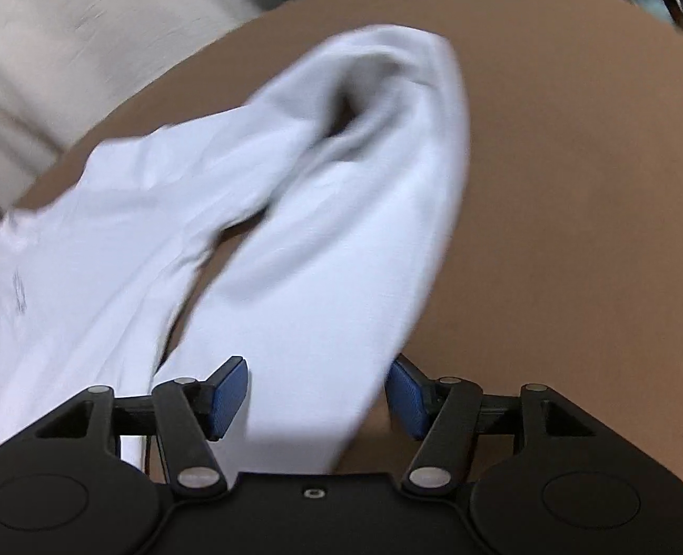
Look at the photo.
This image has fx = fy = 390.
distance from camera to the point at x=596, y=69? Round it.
about 20 centimeters
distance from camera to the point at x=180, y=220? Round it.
about 26 centimeters
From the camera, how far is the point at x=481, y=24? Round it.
about 26 centimeters
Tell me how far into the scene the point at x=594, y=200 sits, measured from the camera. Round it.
about 16 centimeters
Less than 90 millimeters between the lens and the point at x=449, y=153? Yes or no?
no
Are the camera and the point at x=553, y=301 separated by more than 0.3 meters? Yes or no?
no
